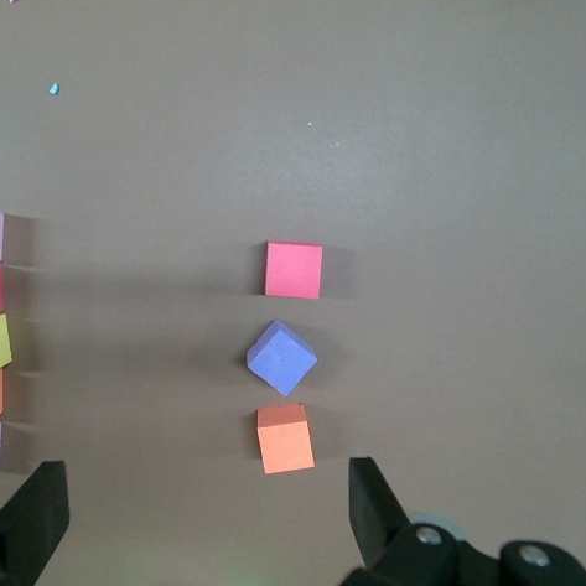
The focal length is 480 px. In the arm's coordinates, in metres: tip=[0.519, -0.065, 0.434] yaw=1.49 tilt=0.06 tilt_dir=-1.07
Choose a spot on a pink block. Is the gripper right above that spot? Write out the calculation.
Pink block: at (294, 263)
Going straight down, the gripper lands at: (245, 286)
Error right in the image ≈ 0.056 m
Error up in the image ≈ 0.034 m
Image right, in the arm's axes = (cos(yaw), sin(yaw)) = (cos(1.49), sin(1.49)) = (0.081, 0.997)
Image up, in the arm's axes = (-sin(yaw), cos(yaw)) = (-0.997, 0.081)
Move = error right × image right + error up × image up = 0.056 × (0.081, 0.997) + 0.034 × (-0.997, 0.081) = (-0.029, 0.059) m
Target = tip + move = (0.519, -0.065) + (-0.029, 0.059) = (0.490, -0.006) m
Distance to move = √((-0.029)² + 0.059²) = 0.066 m
Lined up (within 0.02 m)? 0.066 ≥ 0.02, so no
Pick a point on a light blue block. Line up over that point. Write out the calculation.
Light blue block: at (280, 357)
Going straight down, the gripper lands at: (245, 286)
Error right in the image ≈ 0.041 m
Error up in the image ≈ -0.074 m
Image right, in the arm's axes = (cos(yaw), sin(yaw)) = (cos(1.49), sin(1.49)) = (0.081, 0.997)
Image up, in the arm's axes = (-sin(yaw), cos(yaw)) = (-0.997, 0.081)
Move = error right × image right + error up × image up = 0.041 × (0.081, 0.997) + (-0.074) × (-0.997, 0.081) = (0.077, 0.035) m
Target = tip + move = (0.519, -0.065) + (0.077, 0.035) = (0.596, -0.030) m
Distance to move = √(0.077² + 0.035²) = 0.085 m
Lined up to begin with (within 0.02 m)? 0.085 ≥ 0.02, so no
